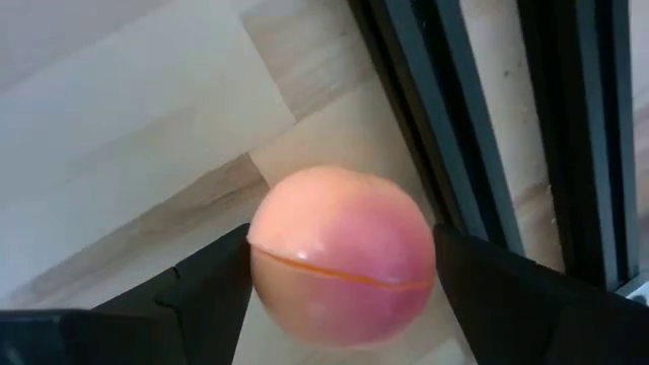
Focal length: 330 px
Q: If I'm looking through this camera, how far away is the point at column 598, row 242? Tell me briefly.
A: It's 13.7cm away.
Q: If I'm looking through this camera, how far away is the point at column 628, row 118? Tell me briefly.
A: It's 11.5cm away.
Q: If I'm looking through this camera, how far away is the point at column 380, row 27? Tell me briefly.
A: It's 8.8cm away.
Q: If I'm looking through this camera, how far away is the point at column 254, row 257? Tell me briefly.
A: It's 8.7cm away.
